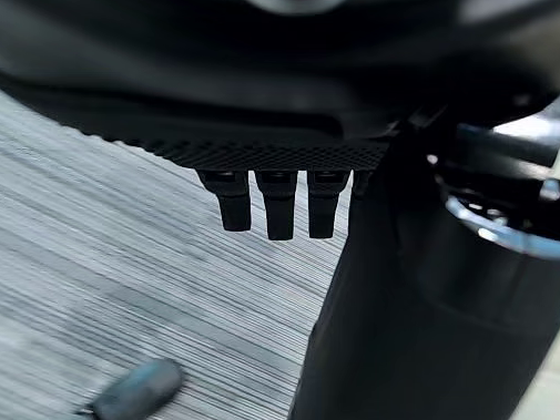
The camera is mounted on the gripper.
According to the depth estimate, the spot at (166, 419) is fifty-seven centimetres from the camera.
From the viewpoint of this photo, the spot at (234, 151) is eight centimetres away.
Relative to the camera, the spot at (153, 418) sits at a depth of fifty-six centimetres.
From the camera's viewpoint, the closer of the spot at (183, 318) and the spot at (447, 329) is the spot at (447, 329).
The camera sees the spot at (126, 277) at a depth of sixty centimetres.
